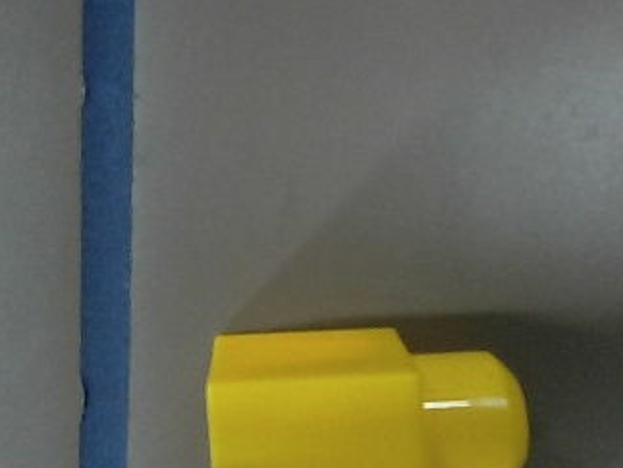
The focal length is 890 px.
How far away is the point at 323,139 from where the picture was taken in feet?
0.58

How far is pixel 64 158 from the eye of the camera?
0.18m

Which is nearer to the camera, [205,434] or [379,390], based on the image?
[379,390]

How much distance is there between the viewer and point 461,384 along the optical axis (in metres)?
0.16

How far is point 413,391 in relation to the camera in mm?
155

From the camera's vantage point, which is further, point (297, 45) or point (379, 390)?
point (297, 45)

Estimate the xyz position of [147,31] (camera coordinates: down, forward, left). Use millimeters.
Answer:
(-39, 173, 32)

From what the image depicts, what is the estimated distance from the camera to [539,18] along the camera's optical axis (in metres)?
0.17

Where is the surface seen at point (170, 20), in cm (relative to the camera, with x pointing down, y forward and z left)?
(-4.2, 17.3, 2.7)

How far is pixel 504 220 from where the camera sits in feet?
0.60

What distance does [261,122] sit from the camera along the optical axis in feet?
0.58

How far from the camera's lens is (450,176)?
7.08 inches

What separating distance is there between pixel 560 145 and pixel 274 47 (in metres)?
0.06

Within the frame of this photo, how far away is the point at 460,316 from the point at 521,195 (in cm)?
2.8

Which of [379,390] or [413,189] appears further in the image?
[413,189]

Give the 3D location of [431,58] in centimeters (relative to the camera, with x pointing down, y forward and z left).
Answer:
(-3.4, 17.6, -2.3)

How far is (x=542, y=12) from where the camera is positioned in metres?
0.17

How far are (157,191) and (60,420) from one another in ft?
0.17

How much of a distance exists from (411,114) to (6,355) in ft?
0.32

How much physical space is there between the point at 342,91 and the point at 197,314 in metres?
0.05

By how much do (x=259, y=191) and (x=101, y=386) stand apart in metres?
0.05
